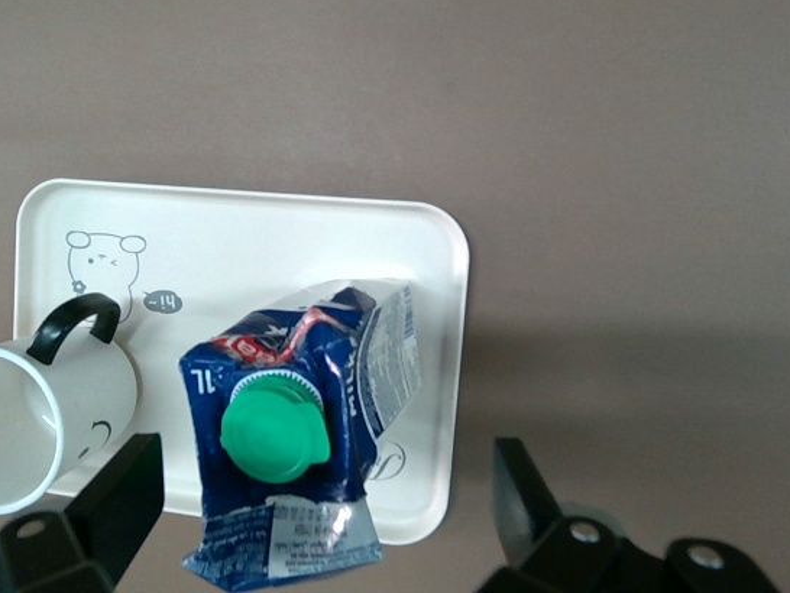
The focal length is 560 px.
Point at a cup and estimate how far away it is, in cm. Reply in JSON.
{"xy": [10, 412], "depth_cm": 36.5}
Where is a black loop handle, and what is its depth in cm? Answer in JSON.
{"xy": [97, 304], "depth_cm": 34.1}
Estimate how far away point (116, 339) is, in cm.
38.6
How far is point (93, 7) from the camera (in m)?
0.379
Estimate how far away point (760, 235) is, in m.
0.329
